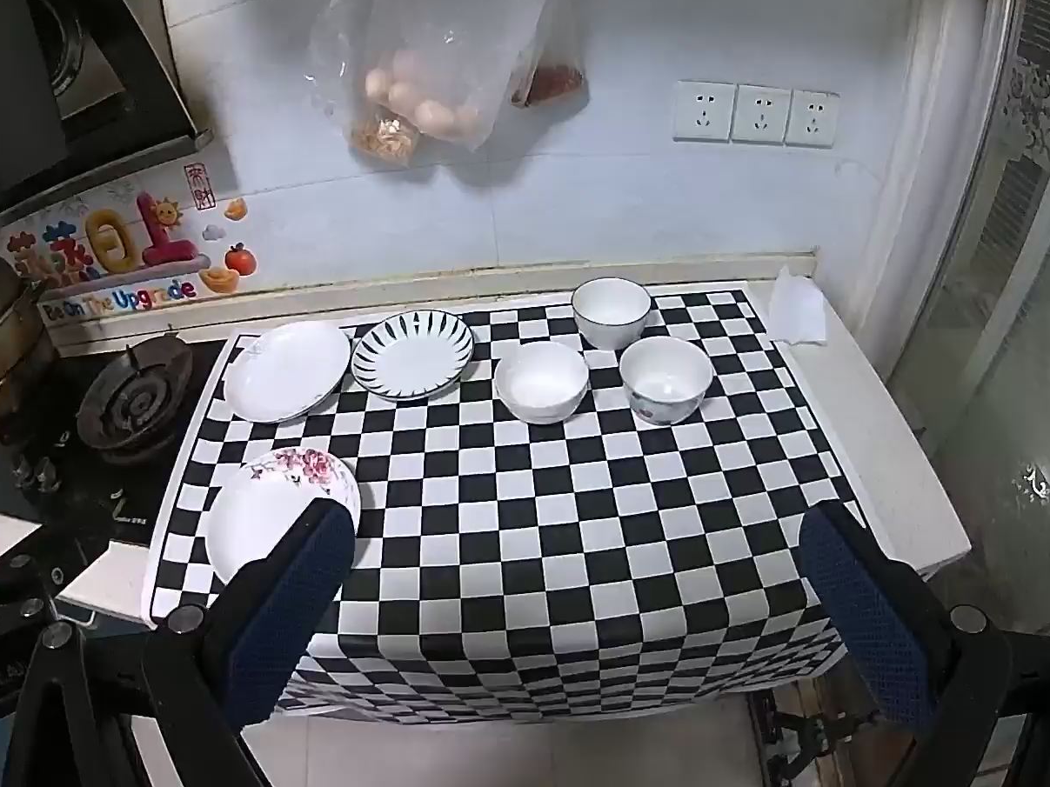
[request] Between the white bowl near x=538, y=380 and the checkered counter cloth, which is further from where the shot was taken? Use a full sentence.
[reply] From the camera's viewpoint, the farther of the checkered counter cloth and the white bowl near x=538, y=380 is the white bowl.
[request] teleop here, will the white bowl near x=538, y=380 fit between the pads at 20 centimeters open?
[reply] yes
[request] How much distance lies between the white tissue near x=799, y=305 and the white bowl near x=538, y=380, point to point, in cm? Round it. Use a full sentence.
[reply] Measured in 3D, the distance from the white tissue near x=799, y=305 to the white bowl near x=538, y=380 is 42 centimeters.
